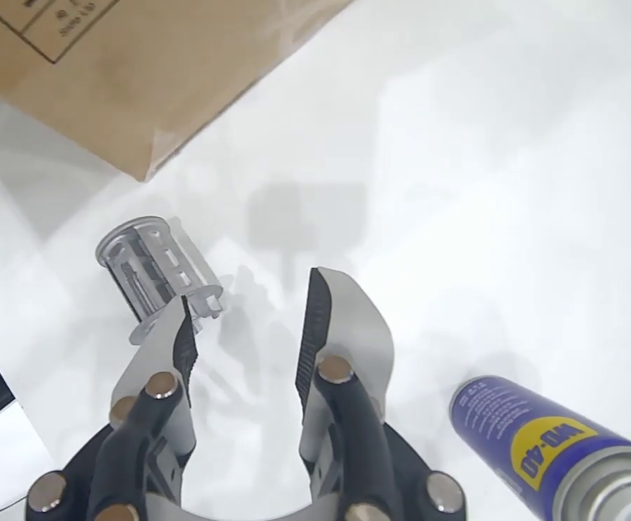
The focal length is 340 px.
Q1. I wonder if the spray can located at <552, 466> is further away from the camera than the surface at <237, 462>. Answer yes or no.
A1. No

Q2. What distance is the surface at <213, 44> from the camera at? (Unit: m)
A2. The range from the camera to the surface at <213, 44> is 0.157 meters.

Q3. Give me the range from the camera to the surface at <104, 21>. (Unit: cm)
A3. Relative to the camera, the surface at <104, 21> sits at a depth of 10.8 centimeters.

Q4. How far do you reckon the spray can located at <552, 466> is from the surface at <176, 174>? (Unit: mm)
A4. Between the spray can located at <552, 466> and the surface at <176, 174>, the distance is 235 millimeters.

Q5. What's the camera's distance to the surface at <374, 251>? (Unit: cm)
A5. Along the camera's viewing axis, the surface at <374, 251> is 21.4 centimeters out.

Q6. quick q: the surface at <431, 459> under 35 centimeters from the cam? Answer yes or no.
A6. Yes

